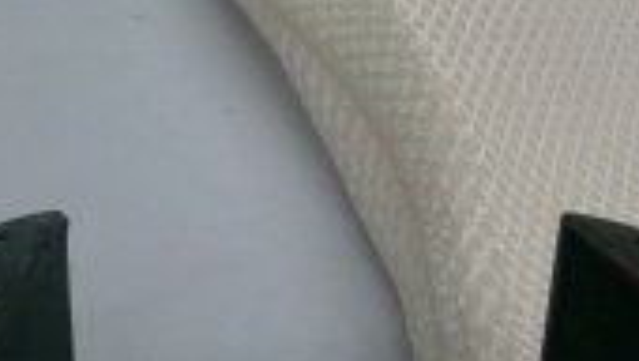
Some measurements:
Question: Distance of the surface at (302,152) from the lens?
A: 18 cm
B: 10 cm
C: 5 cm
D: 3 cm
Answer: A

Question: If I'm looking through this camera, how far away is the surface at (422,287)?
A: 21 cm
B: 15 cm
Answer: B

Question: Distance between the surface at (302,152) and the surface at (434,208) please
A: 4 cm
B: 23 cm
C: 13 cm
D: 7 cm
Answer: A

